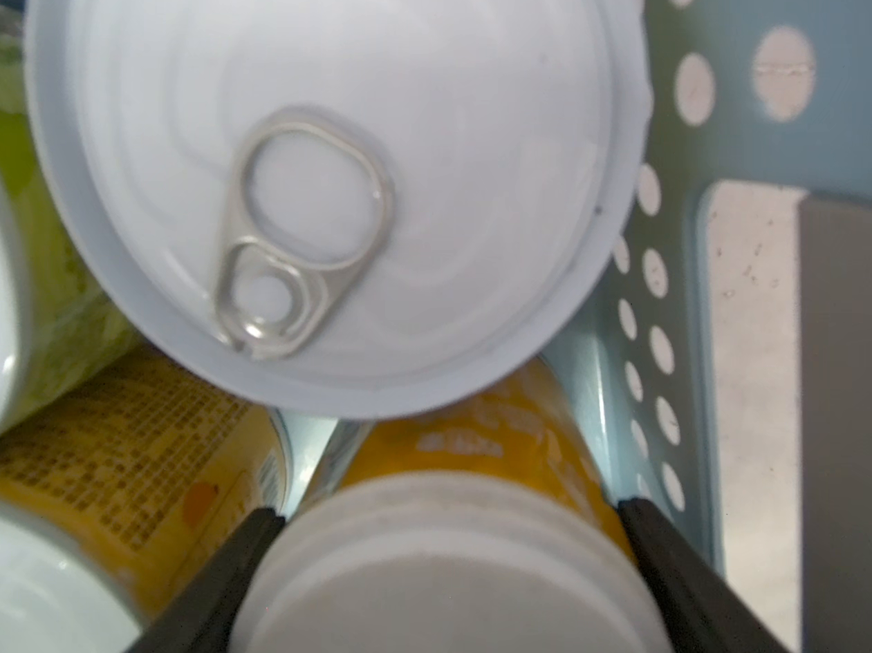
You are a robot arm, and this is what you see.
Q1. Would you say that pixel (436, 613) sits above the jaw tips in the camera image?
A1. No.

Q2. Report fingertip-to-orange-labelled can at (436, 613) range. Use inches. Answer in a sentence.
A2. The gap between the jaw tips and the orange-labelled can at (436, 613) is about 1.6in.

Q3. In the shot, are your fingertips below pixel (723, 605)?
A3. No.

